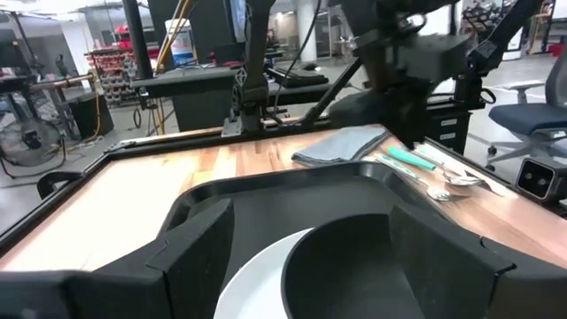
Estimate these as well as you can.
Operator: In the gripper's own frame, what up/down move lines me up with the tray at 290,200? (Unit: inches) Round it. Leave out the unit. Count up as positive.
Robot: -6
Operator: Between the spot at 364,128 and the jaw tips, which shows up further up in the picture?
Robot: the spot at 364,128
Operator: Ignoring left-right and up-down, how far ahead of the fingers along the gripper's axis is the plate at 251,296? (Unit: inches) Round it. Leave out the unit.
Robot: 4
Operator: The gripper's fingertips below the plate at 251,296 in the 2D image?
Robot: no
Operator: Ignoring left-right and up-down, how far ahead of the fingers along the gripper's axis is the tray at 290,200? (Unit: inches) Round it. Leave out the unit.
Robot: 12
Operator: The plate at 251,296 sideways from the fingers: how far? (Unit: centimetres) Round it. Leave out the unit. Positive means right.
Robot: -4
